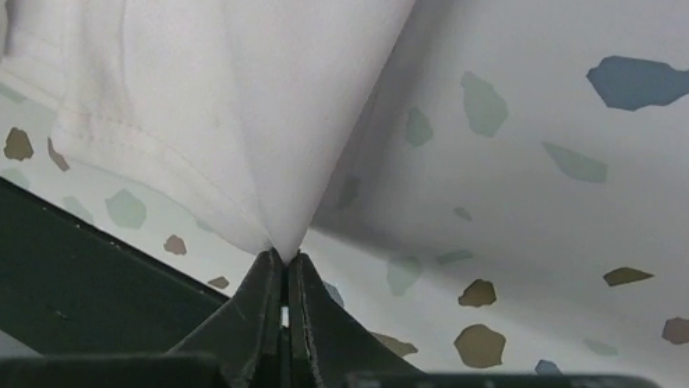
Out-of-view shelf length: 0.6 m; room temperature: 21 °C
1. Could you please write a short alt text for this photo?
A dark gripper pinches the edge of a white cloth above a terrazzo-patterned surface.
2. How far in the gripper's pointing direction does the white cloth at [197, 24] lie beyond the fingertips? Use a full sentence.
In the gripper's forward direction, the gap from the tips to the white cloth at [197, 24] measures 3.6 centimetres.
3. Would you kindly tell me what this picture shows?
It shows a close-up of dark gripper jaws holding a piece of white fabric by its edge, over a pale surface with green, brown and blue chip shapes and a dark green area at the lower left.
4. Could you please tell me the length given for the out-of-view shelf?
The shelf's length is given as 0.6 m.
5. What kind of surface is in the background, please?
A white terrazzo-patterned surface
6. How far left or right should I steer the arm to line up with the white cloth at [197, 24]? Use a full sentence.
The side-to-side move that centers the gripper on the white cloth at [197, 24] is 2.1 centimetres to the left.
